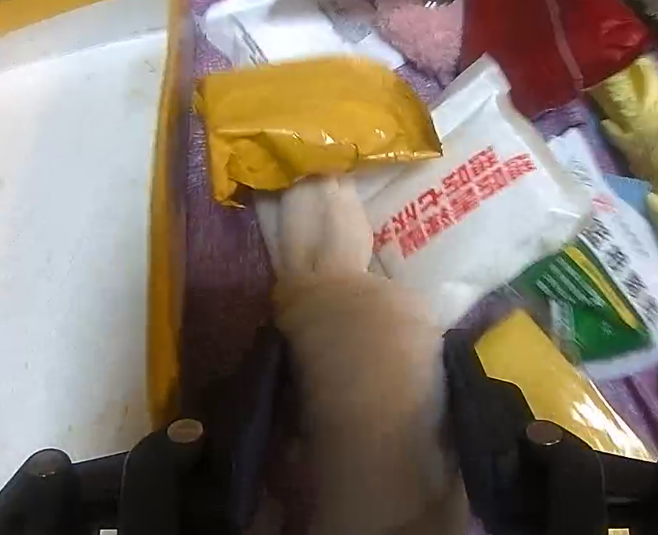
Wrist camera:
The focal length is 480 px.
I want to know how far the foam tray located at 2,223 is from the point at 101,469. Use inches. Tell me briefly. -> Straight line: 5.7 inches.
I want to know how far the white towel roll located at 369,348 is from the point at 460,228. Use inches. Tell me briefly. -> Straight line: 2.2 inches.
I want to know how far the point at 198,437 is from the point at 166,473. Use inches. Tell me briefly. -> Straight line: 0.4 inches.
I want to know how far the point at 299,236 is from the point at 531,504. Use inches. Tell me briefly. -> Straight line: 3.9 inches.
How far from the camera would you say the foam tray located at 2,223 is? Use inches. Tell me briefly. -> About 6.6 inches.
I'd like the distance from the camera to the white towel roll located at 369,348. Use inches. Tell me briefly. -> 4.1 inches or so.
How much further from the lens than the point at 531,504 is the point at 299,236? Use inches. Tell me briefly. -> By about 3.0 inches.
